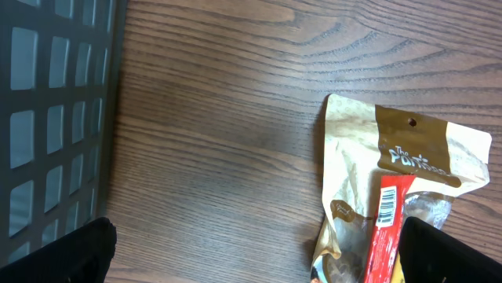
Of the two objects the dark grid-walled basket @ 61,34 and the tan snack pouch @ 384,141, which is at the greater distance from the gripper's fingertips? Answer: the tan snack pouch
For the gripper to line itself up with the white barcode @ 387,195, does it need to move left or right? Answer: right
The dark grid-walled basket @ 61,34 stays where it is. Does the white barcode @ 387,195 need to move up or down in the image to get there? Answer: up
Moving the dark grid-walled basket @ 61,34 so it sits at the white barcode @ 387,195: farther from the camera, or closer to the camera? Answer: farther
